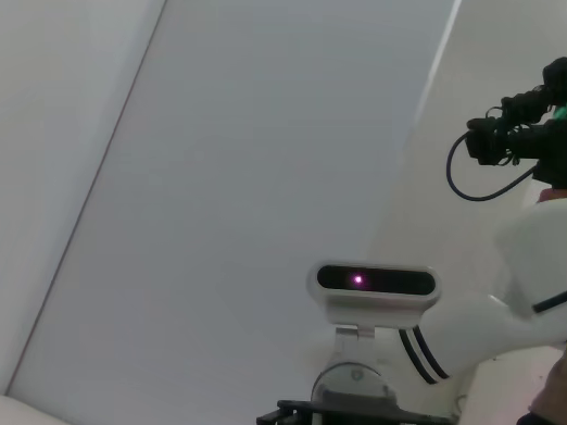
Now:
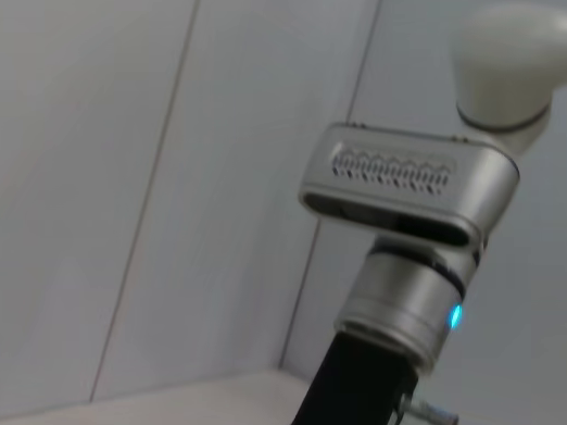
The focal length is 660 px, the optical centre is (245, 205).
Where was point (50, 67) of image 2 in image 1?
out of view
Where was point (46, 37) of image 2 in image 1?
out of view
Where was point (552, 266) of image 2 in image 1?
[283, 296]
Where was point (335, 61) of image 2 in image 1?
[103, 69]
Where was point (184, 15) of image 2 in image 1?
out of view
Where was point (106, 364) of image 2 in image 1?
out of view
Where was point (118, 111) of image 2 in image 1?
out of view
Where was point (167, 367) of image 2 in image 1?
out of view
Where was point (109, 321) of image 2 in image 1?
out of view
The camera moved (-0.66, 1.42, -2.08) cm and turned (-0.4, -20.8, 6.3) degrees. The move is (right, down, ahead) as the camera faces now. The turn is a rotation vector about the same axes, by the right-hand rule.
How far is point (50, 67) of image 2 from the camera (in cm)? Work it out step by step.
In image 1: out of view, so can't triangulate
Depth: about 49.7 cm
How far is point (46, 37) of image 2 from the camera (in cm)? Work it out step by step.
In image 1: out of view, so can't triangulate
Depth: about 48.8 cm
